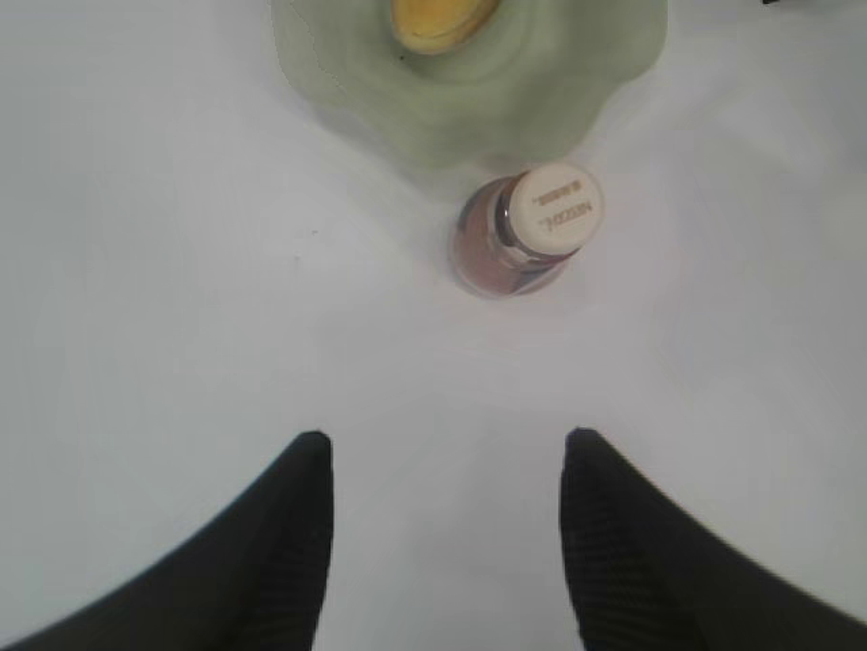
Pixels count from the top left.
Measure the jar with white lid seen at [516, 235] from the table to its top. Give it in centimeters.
16.5
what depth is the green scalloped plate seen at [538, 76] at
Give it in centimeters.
39.3
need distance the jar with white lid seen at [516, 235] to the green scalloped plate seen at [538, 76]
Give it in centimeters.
18.8
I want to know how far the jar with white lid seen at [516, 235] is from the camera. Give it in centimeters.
24.3
